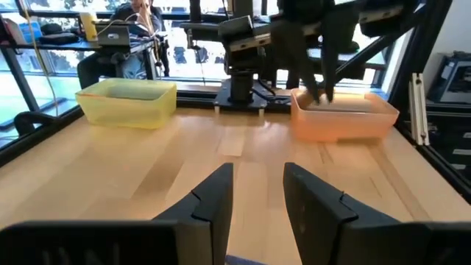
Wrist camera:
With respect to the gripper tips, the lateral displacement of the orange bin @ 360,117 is 21 cm right.
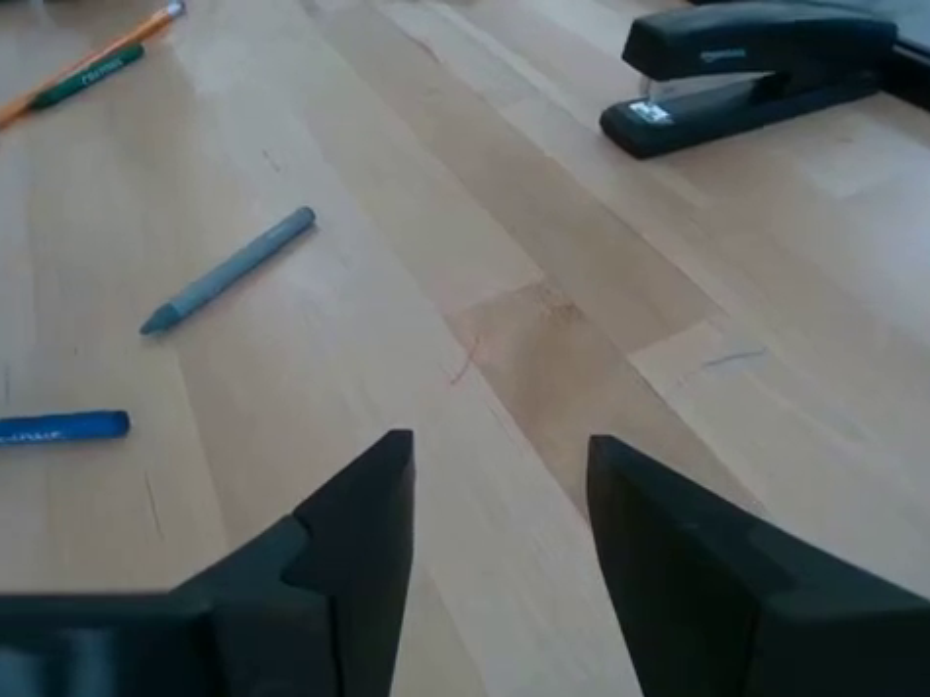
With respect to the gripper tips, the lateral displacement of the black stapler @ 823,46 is 17 cm right.
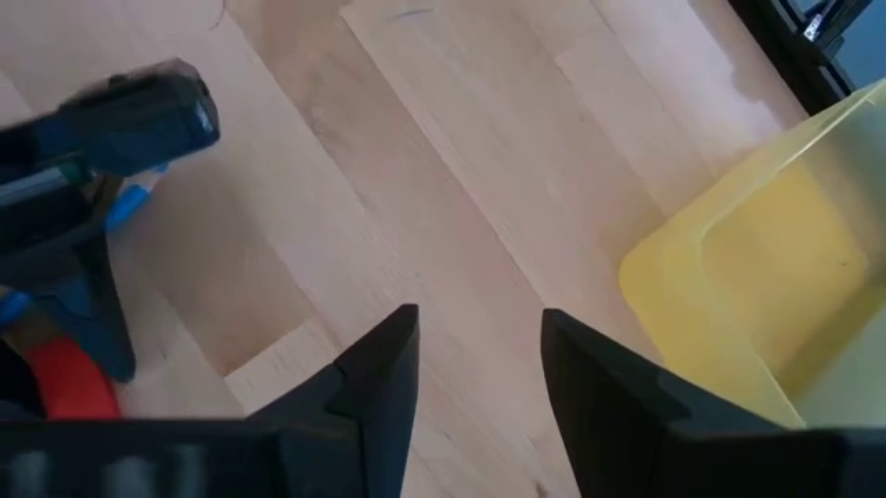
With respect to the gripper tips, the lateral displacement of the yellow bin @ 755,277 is 18 cm right.
